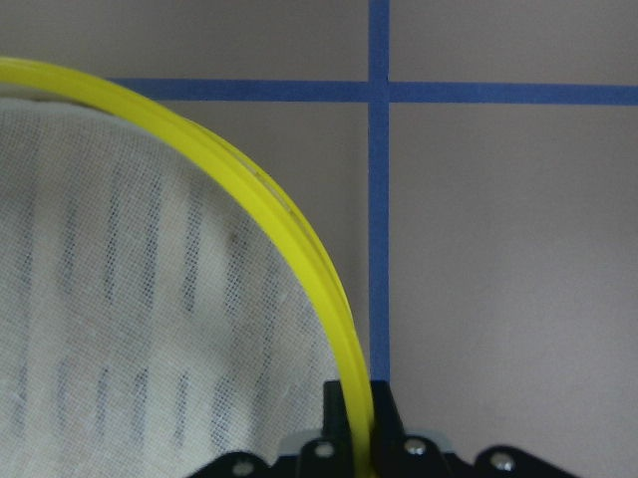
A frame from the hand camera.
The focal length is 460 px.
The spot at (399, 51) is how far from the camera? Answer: 221mm.
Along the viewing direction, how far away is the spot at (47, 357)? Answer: 190mm.
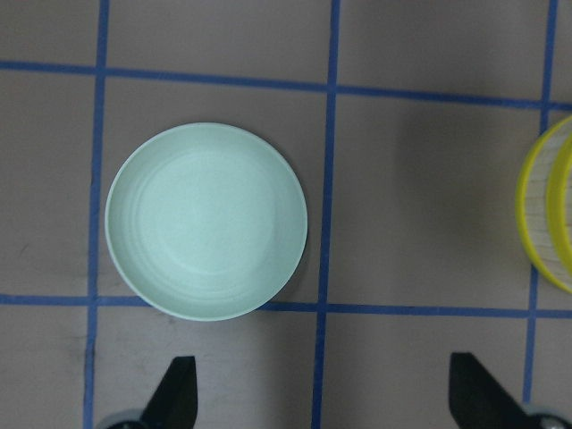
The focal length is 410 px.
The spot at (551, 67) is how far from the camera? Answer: 467mm.
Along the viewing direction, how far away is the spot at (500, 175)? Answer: 465mm.
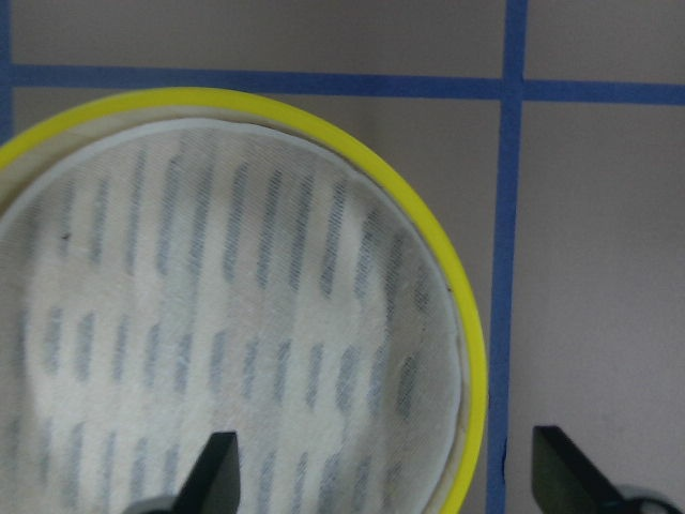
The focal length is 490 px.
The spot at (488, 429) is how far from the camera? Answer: 227mm.
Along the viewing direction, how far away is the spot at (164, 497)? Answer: 212mm.
